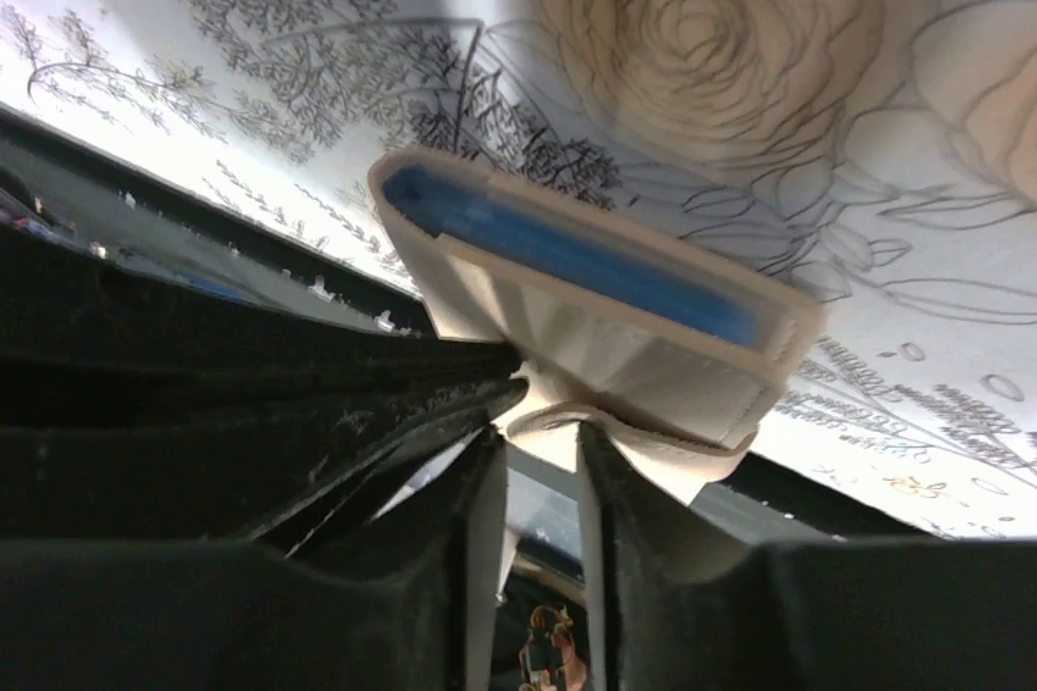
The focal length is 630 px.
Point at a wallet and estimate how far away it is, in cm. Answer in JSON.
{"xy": [663, 339], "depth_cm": 9.6}
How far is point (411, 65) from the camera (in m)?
0.09
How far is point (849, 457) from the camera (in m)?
0.13
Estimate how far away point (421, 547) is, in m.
0.08
